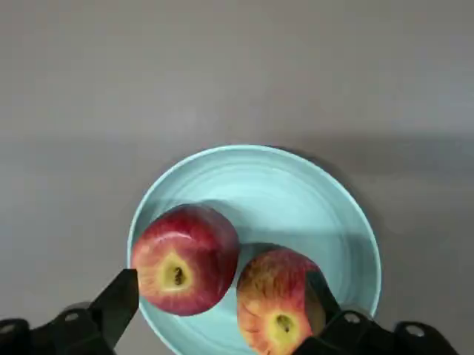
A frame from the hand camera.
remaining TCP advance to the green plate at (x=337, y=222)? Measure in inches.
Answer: Looks like 2.7 inches.
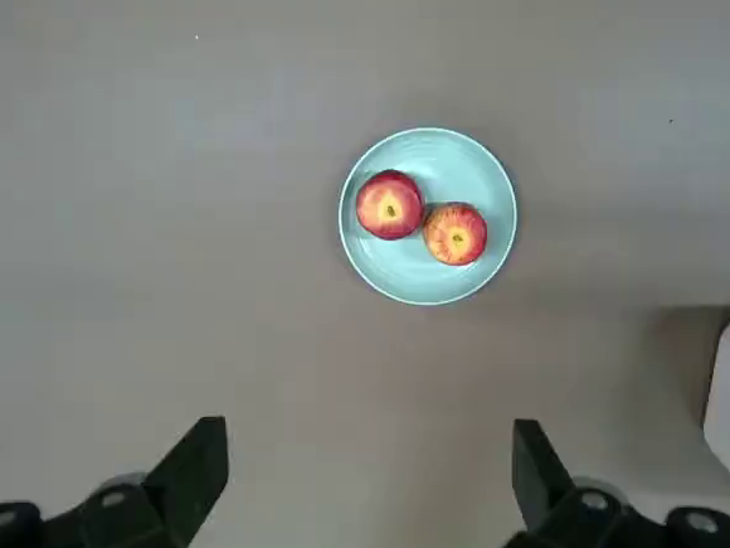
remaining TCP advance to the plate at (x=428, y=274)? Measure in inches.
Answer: Looks like 16.8 inches.
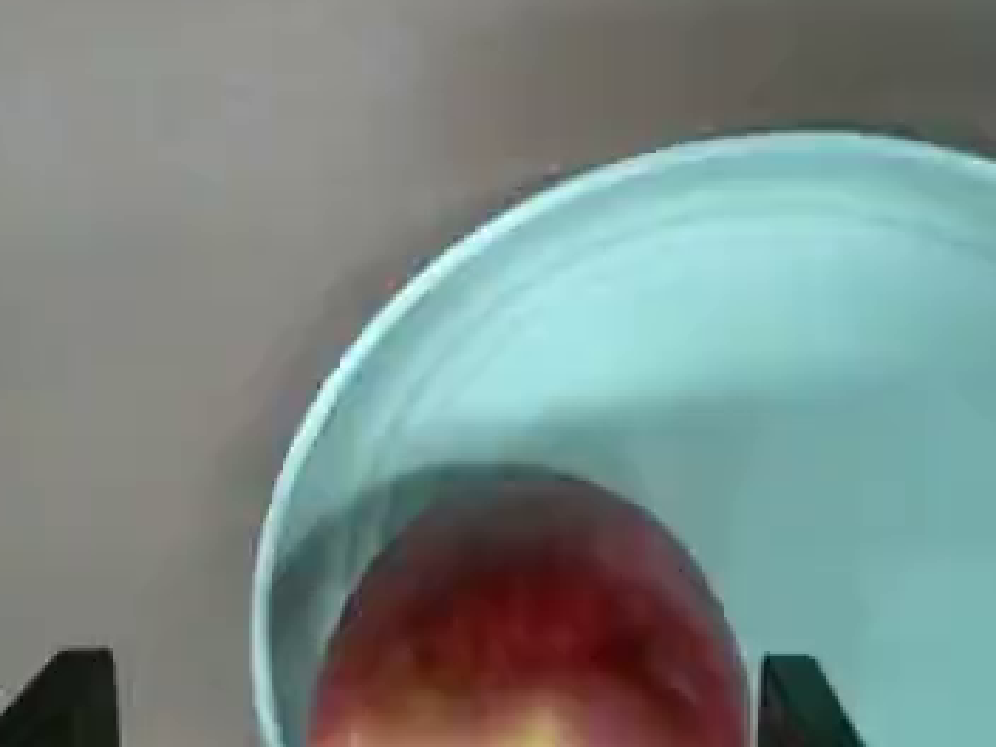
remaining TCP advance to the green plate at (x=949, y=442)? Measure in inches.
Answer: Looks like 2.6 inches.
